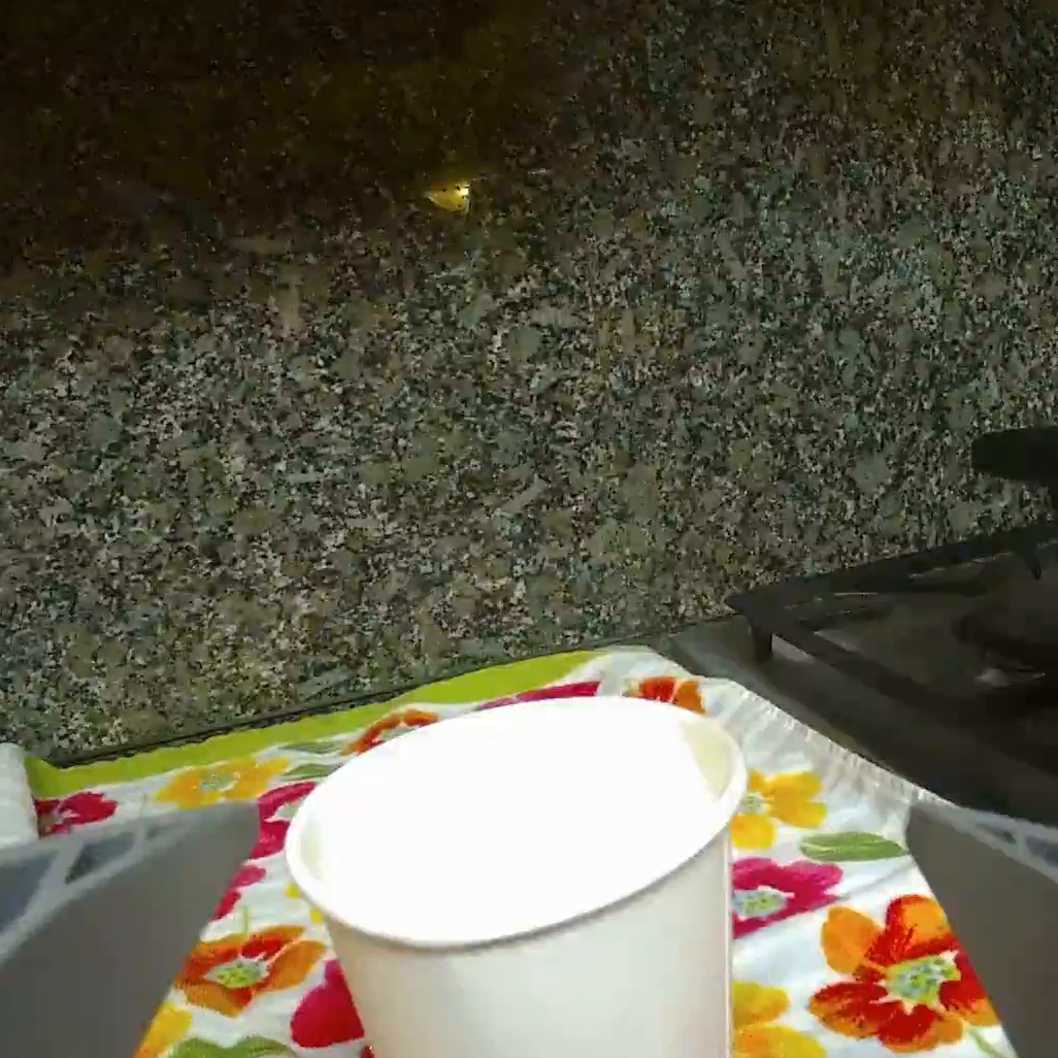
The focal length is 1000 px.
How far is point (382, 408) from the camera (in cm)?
60.3
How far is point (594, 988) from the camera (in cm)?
14.9
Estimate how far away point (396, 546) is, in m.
0.617
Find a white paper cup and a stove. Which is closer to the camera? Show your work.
White paper cup: at (510, 873), depth: about 21.0 cm
Stove: at (987, 667), depth: about 45.5 cm
Comparison: 21.0 < 45.5
Answer: white paper cup
